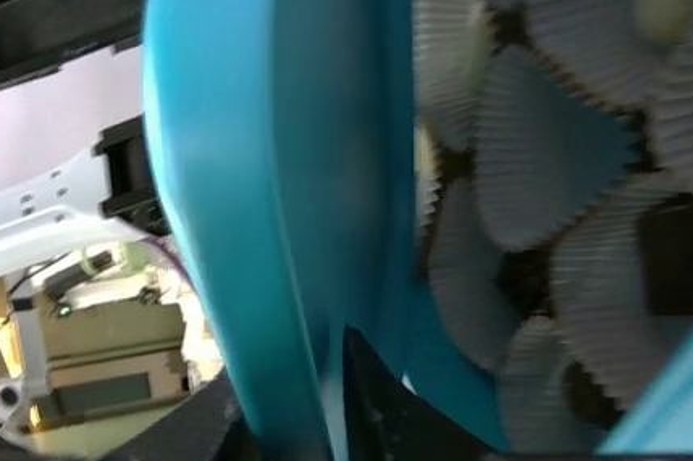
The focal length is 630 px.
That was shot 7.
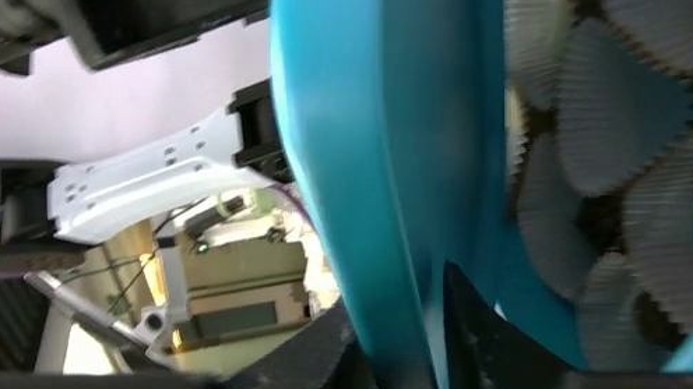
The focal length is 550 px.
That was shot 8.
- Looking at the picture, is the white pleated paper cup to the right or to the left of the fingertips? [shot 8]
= right
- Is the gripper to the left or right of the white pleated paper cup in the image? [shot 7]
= left
